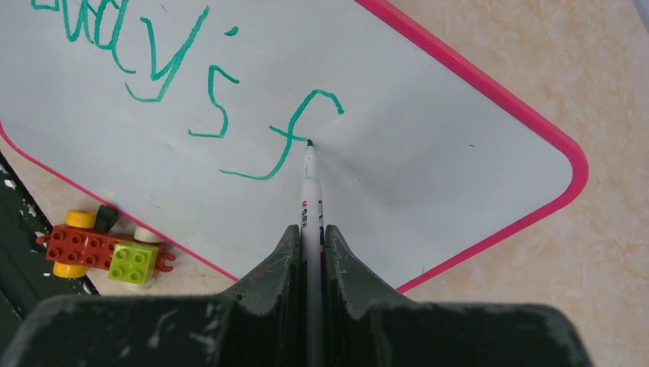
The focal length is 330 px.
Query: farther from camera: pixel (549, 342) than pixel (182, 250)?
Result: no
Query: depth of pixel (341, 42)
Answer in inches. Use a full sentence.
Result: The camera sees pixel (341, 42) at a depth of 5.6 inches.
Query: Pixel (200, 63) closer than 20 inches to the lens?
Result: yes
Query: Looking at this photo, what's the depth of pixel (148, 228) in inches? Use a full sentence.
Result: The estimated depth of pixel (148, 228) from the camera is 12.4 inches.
